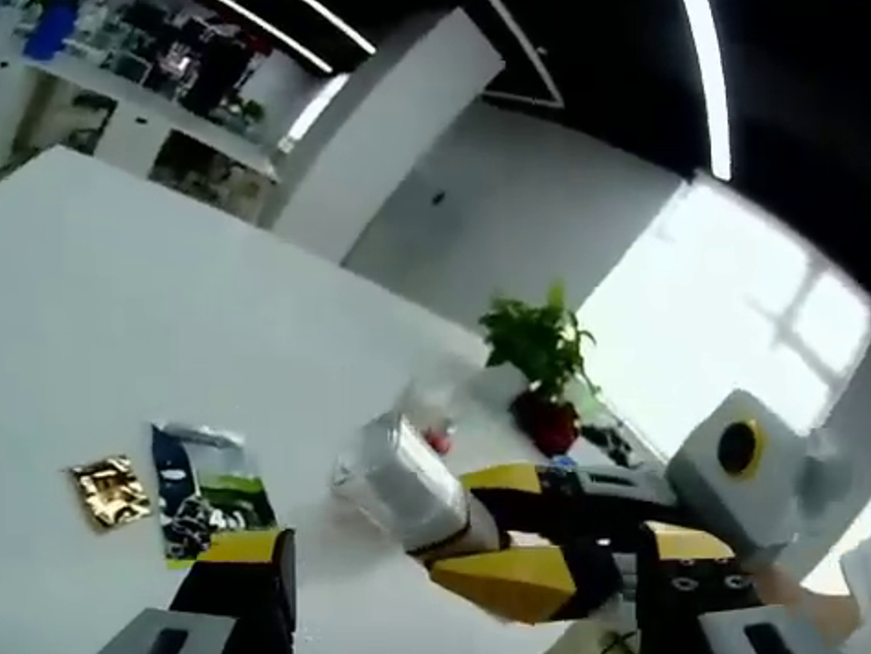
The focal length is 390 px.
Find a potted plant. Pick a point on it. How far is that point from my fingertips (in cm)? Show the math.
Where the fingertips would meet: pixel (448, 517), depth ≈ 12.4 cm
Potted plant: pixel (530, 337), depth ≈ 109.4 cm
Forward = object depth - fingertip depth = 109.4 - 12.4 = 97.0 cm
Right of the fingertips ≈ 21.2 cm
Down from the fingertips ≈ -13.6 cm
Straight-line distance = √(forward² + right² + down²) = √(97.0² + 21.2² + (-13.6)²) = 100.2 cm
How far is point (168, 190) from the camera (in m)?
0.714
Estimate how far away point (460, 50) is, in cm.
214.0
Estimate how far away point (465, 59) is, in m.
2.221
